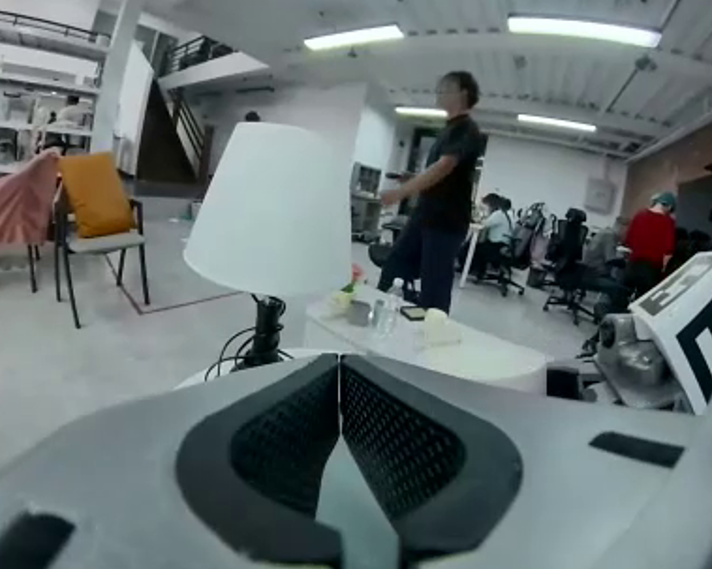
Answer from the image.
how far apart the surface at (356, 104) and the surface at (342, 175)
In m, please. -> The distance separating the surface at (356, 104) and the surface at (342, 175) is roughly 4.74 m.
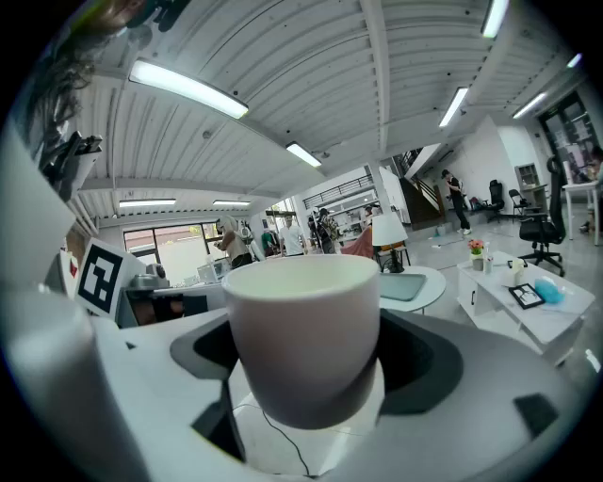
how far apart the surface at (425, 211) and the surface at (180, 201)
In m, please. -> The distance separating the surface at (425, 211) and the surface at (180, 201) is roughly 8.24 m.
